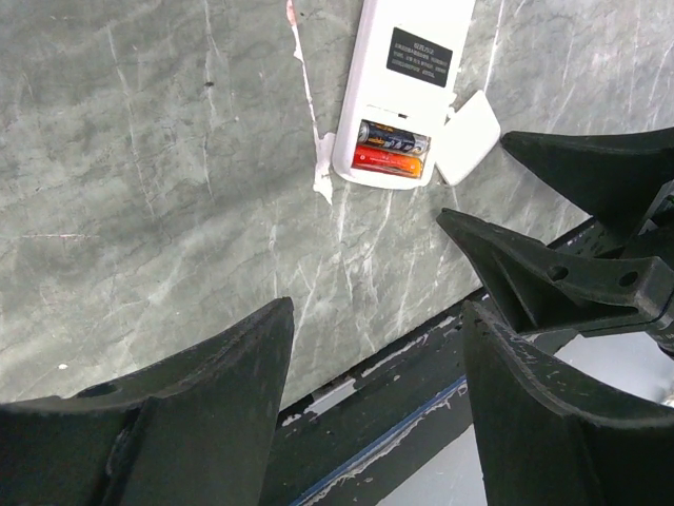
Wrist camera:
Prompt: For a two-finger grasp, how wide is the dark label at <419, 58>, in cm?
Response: ~1.6cm.

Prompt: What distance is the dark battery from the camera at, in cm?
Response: ~20.8cm.

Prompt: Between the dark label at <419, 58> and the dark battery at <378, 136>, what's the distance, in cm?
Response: ~3.9cm.

